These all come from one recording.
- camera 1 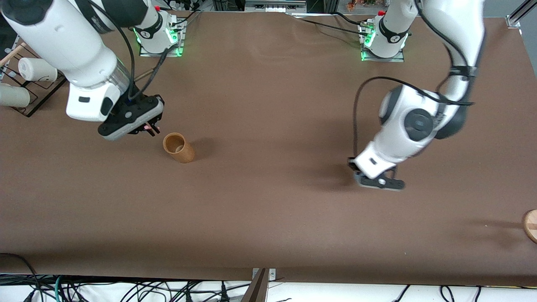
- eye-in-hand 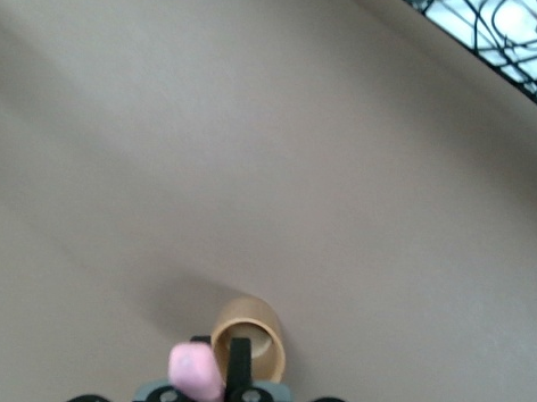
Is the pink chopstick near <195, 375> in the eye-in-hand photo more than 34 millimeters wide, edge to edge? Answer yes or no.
No
